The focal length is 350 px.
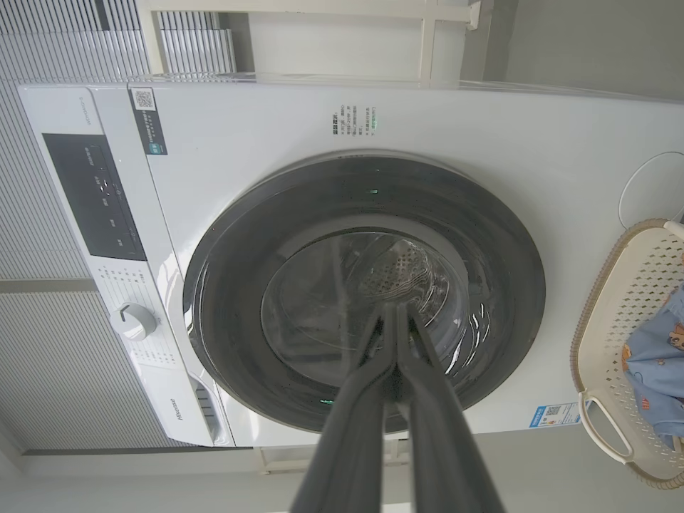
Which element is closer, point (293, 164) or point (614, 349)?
point (293, 164)

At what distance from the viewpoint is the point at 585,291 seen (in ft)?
1.533

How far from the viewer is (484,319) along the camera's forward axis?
18.03 inches

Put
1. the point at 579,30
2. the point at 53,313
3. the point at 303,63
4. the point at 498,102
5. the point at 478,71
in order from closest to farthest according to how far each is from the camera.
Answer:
the point at 498,102 → the point at 579,30 → the point at 478,71 → the point at 303,63 → the point at 53,313

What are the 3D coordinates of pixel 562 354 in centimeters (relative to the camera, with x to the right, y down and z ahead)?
(35.4, 15.9, 52.4)

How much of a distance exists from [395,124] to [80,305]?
159.7 centimetres

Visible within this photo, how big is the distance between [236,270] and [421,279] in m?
0.251

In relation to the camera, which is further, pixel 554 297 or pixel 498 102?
pixel 554 297

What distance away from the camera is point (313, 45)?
104.9cm

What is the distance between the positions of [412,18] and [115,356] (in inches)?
69.14

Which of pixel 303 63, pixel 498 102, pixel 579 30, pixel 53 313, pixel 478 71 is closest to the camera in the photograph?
pixel 498 102

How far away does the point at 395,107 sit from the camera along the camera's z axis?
0.362 meters

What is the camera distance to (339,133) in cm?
37.6

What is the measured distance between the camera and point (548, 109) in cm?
35.6

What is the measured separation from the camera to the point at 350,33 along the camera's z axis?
1032 millimetres

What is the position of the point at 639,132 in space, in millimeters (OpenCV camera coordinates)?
(345, -145, 362)

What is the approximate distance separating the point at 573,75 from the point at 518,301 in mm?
541

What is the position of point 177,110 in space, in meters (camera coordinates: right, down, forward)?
(-0.165, -0.147, 0.372)

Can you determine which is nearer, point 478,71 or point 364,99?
point 364,99

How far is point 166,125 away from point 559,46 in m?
0.793

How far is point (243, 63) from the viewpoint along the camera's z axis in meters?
1.070

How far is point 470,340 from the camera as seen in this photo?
1.596ft

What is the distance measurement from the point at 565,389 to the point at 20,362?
213.2 cm
